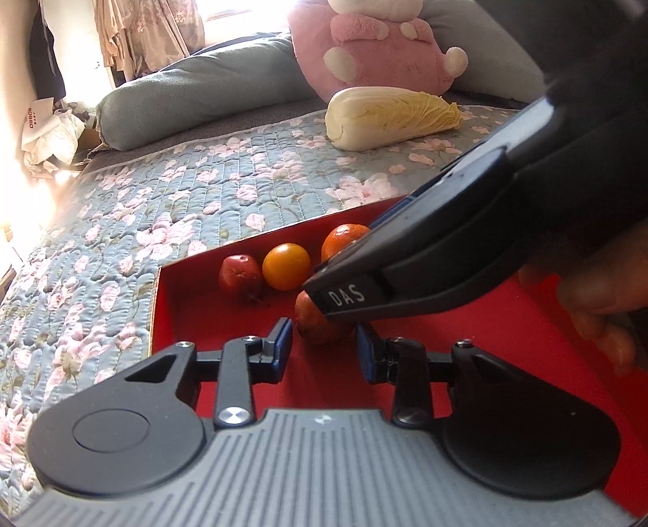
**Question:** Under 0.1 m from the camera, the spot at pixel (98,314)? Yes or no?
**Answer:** No.

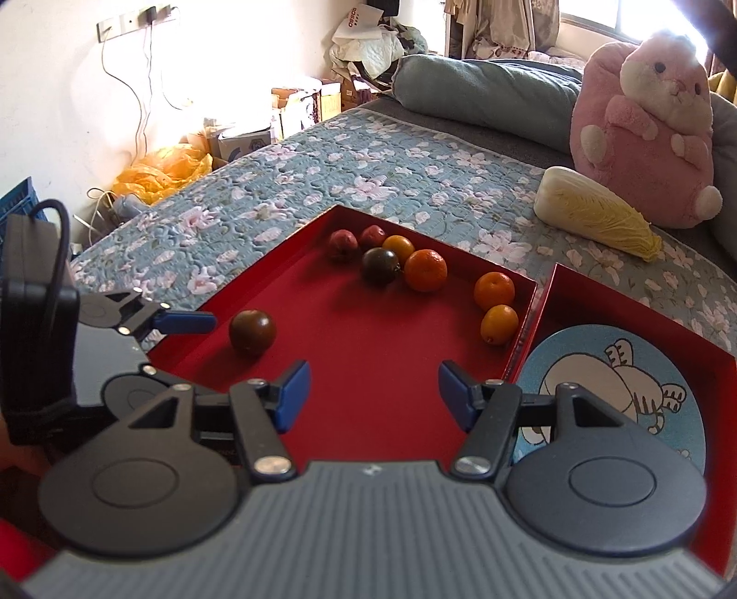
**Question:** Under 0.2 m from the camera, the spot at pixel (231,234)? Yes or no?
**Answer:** No.

